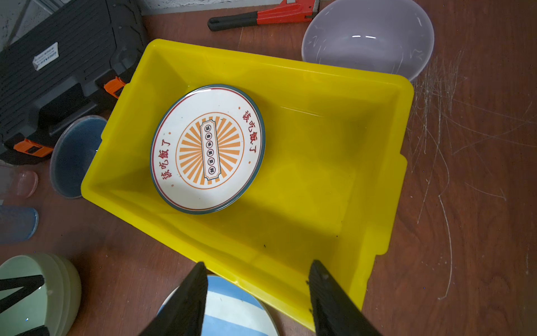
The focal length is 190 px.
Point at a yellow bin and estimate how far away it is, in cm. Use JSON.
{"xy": [316, 208], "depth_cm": 27.5}
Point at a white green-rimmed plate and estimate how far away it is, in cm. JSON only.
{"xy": [207, 148], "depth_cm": 32.1}
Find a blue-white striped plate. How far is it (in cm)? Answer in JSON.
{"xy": [235, 314], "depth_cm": 26.0}
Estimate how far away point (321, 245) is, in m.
0.26
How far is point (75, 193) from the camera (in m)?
0.33
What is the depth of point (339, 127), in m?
0.29
